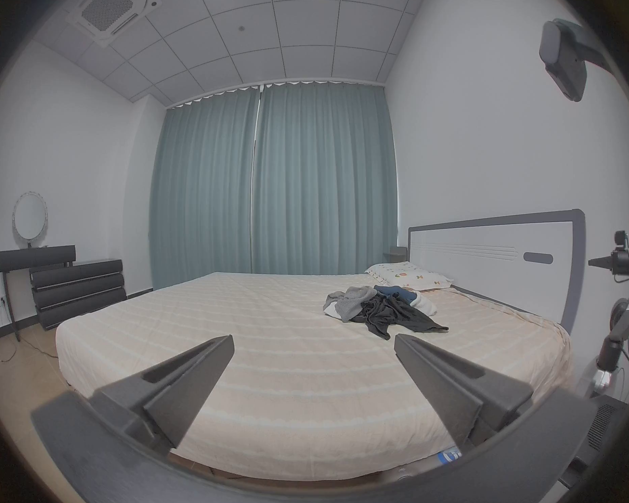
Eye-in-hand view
From where the picture was taken, the spot at pixel column 385, row 182 is about 191 cm away.
From where the picture was taken, the spot at pixel column 294, row 281 is about 136 cm away.
From where the picture was taken, the spot at pixel column 346, row 300 is about 68 cm away.
